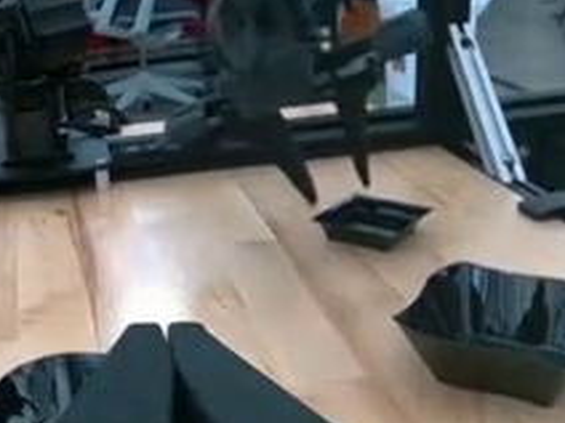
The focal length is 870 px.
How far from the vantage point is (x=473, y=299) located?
0.447 meters

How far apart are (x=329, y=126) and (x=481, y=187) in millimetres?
159

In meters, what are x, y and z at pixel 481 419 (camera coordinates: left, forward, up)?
(-0.086, 0.415, -0.094)

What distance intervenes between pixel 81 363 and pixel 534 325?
0.212m

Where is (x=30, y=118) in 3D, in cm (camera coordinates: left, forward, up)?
(21.3, 70.7, 7.9)

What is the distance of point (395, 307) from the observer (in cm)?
52.3

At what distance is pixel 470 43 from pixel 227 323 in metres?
0.387

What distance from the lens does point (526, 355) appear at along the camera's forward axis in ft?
1.363

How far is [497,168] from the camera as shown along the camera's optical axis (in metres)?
0.732

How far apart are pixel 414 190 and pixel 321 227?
11.0 cm

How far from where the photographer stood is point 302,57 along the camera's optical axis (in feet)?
1.727

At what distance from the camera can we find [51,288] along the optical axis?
549 millimetres

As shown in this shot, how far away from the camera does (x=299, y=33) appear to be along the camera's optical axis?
52.5 centimetres

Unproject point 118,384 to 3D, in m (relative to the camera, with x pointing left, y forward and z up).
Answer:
(0.016, 0.083, -0.017)

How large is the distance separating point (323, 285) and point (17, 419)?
23.7 centimetres

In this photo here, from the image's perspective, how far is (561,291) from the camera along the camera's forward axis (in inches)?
17.45

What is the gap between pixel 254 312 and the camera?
1.690 ft
